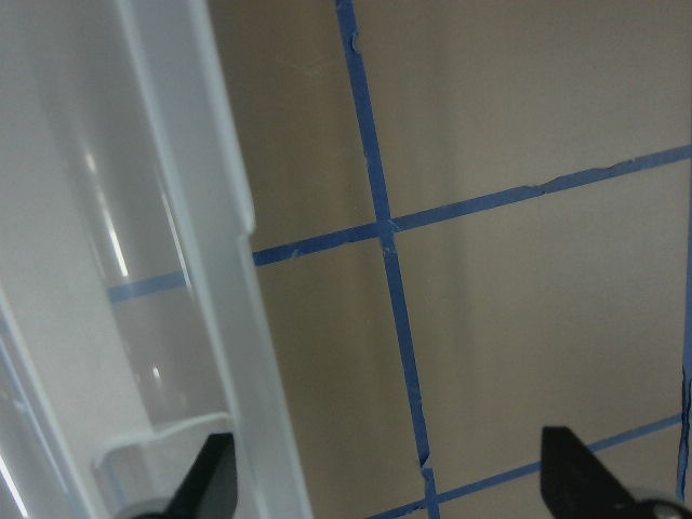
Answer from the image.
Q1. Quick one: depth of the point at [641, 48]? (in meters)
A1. Approx. 0.33 m

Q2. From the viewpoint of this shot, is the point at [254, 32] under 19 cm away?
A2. No

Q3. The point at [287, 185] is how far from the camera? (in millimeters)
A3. Approx. 313 mm

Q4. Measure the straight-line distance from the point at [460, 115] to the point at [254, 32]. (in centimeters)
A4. Approx. 13 cm

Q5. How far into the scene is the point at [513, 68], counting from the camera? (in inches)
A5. Approx. 13 in

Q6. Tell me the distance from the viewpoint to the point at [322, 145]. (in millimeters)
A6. Approx. 310 mm

